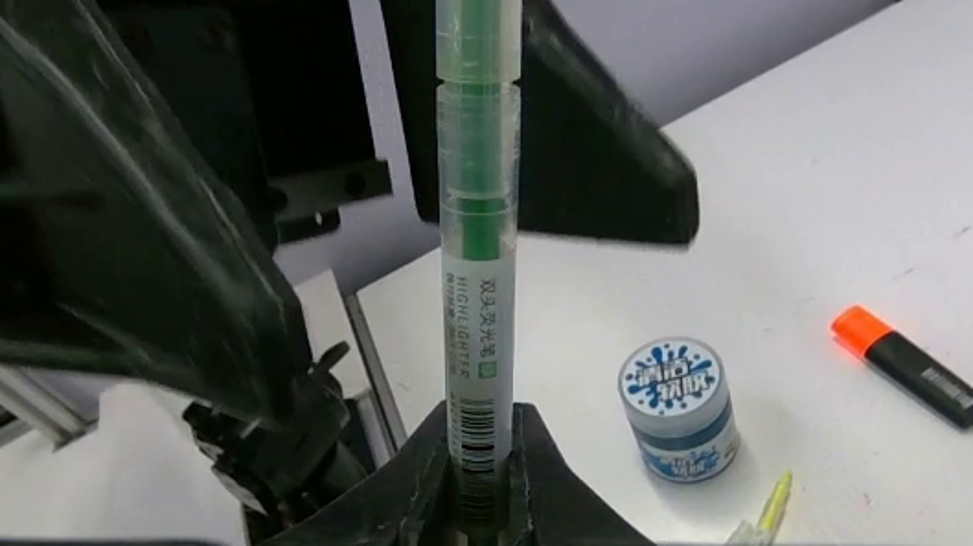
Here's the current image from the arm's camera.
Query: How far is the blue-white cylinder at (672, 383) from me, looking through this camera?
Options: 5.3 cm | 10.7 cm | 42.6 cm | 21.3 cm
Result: 42.6 cm
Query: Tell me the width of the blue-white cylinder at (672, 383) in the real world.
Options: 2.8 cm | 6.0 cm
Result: 6.0 cm
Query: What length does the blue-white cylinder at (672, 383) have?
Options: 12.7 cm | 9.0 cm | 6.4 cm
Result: 9.0 cm
